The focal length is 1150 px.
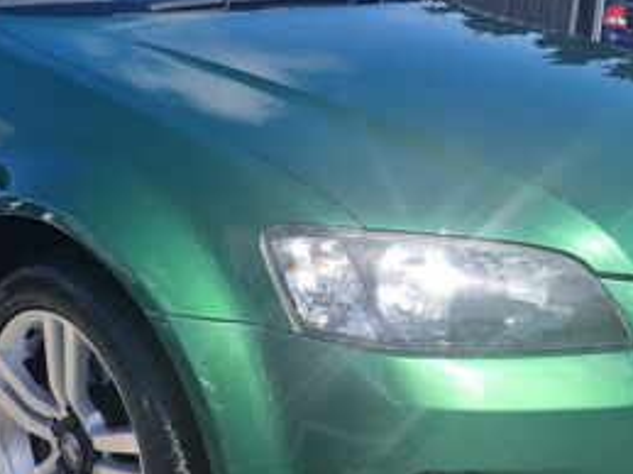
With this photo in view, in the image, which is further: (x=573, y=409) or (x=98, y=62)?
(x=98, y=62)

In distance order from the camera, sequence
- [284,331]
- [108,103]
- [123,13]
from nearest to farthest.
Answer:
1. [284,331]
2. [108,103]
3. [123,13]

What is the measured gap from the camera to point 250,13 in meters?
2.78

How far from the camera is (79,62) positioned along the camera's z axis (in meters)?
2.22

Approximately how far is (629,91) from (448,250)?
0.91 metres

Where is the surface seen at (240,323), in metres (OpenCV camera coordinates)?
(-0.12, 0.14, 1.79)

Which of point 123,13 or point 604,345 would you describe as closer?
point 604,345

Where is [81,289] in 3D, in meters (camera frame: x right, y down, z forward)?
(-0.42, 0.09, 2.01)

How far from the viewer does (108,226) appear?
194 centimetres

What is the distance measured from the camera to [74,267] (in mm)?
2062

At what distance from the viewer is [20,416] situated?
225 centimetres

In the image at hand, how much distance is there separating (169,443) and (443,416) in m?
0.46

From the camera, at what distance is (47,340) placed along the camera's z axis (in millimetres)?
2154

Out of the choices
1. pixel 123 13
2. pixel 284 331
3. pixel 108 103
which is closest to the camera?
pixel 284 331

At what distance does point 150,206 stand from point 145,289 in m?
0.14

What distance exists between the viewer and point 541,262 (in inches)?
72.7

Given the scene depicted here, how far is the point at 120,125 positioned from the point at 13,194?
25 cm

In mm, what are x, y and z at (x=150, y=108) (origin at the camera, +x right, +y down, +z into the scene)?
(-300, -231, 2050)

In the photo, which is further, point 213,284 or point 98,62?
point 98,62

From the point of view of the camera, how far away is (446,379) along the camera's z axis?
5.69ft

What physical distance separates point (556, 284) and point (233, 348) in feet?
1.71

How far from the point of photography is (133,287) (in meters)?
1.89

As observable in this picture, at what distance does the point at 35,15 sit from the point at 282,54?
546mm
